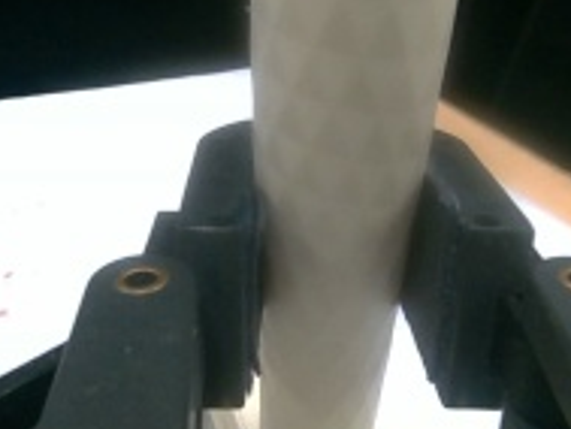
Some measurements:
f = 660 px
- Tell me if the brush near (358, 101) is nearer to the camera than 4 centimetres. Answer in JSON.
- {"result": false}
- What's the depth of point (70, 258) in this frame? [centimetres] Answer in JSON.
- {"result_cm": 30.9}
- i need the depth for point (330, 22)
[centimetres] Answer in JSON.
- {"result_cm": 6.8}
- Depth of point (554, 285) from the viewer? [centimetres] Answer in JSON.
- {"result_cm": 7.1}
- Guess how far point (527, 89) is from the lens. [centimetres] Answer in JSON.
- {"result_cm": 143.0}
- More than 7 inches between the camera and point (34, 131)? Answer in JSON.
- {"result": true}
